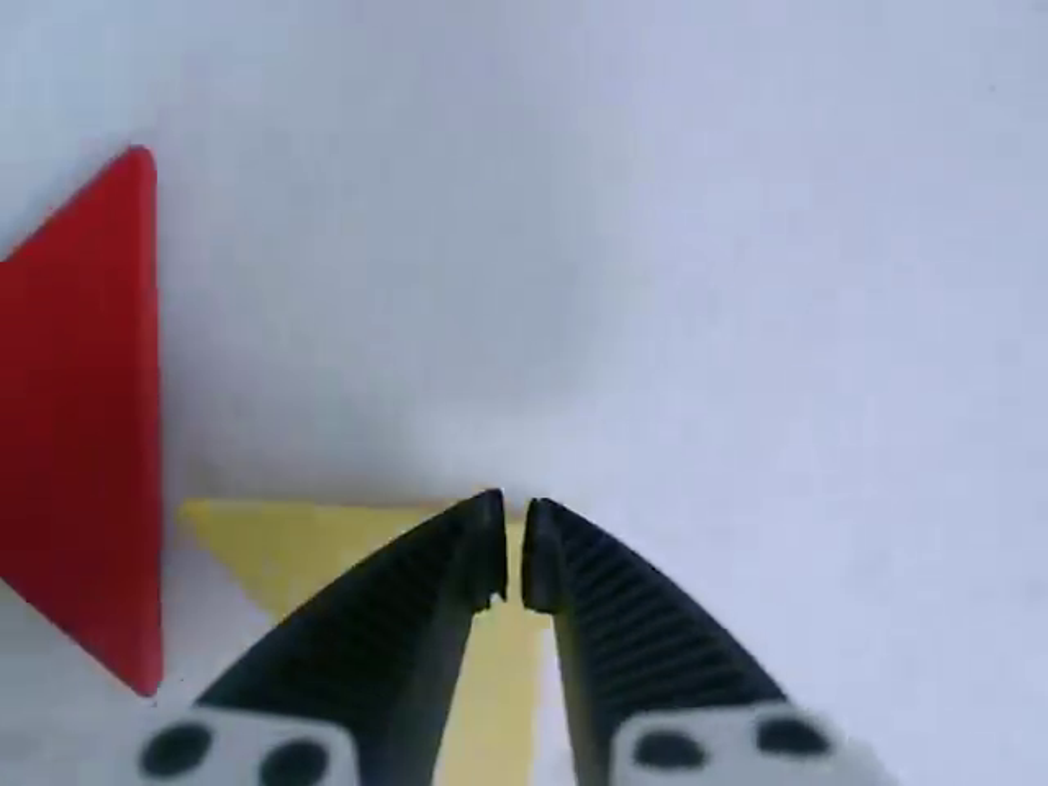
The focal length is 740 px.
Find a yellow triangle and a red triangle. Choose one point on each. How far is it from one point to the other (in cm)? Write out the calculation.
Yellow triangle: at (285, 549), depth ~ 13.9 cm
Red triangle: at (77, 285), depth ~ 12.4 cm
Gap in the image plane ~ 5.6 cm
Depth gap = 13.9 - 12.4 = 1.5 cm
Distance = sqrt(gap in the image plane**2 + depth gap**2) = sqrt(5.6**2 + 1.5**2) = 5.8 cm
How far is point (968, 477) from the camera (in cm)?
17.0
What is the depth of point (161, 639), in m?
0.135
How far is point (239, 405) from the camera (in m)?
0.134
